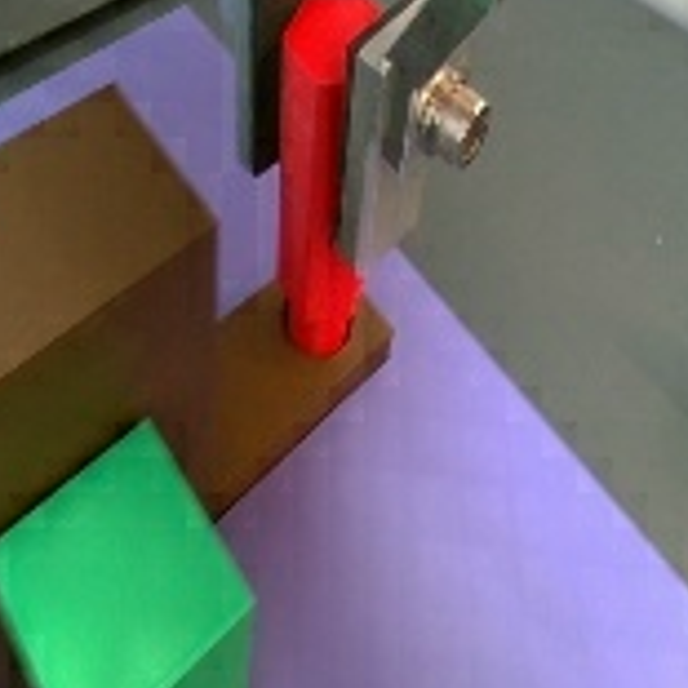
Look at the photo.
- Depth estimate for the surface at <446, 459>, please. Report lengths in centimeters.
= 18.5
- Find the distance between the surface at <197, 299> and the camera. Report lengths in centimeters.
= 11.1
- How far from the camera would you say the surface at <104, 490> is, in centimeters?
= 10.6
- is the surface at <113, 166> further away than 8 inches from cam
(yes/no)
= no
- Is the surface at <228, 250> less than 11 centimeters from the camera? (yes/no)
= no
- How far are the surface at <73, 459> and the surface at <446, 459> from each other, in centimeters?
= 10.4
